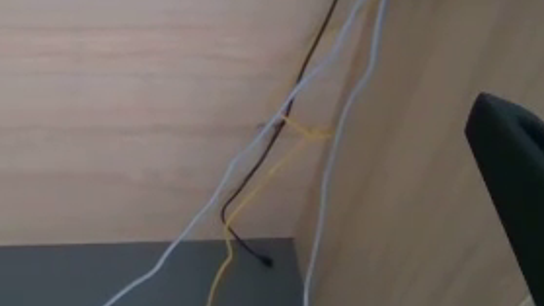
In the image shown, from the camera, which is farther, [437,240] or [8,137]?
[8,137]

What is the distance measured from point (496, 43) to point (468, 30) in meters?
0.046

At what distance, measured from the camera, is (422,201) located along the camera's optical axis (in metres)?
0.772

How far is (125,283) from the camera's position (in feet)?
3.652

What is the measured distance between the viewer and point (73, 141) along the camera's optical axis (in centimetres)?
96.9

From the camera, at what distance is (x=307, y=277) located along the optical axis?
1.169 m

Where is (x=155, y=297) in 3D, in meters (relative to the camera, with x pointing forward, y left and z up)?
(1.110, 0.207, -0.253)

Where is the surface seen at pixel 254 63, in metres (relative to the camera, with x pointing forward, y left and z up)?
(0.919, 0.029, 0.126)

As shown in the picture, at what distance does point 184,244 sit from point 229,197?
0.136 meters

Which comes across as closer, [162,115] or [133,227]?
[162,115]

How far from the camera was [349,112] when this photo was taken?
3.144 ft

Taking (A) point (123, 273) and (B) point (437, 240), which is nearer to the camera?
(B) point (437, 240)

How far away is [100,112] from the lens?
93.4 cm

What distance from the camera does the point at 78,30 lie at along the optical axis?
0.820 metres

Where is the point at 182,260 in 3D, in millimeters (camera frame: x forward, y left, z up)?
(1161, 167, -196)

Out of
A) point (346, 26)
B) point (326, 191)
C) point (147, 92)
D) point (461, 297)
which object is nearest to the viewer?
point (461, 297)

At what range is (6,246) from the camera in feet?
3.620

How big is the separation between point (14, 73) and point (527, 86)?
631mm

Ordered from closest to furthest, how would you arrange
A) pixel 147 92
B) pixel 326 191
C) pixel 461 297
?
pixel 461 297, pixel 147 92, pixel 326 191

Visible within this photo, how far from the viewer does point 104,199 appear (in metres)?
1.082

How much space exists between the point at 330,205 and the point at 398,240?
0.223 meters

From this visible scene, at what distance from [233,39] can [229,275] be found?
47.0 cm

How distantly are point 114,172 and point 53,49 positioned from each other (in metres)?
0.268
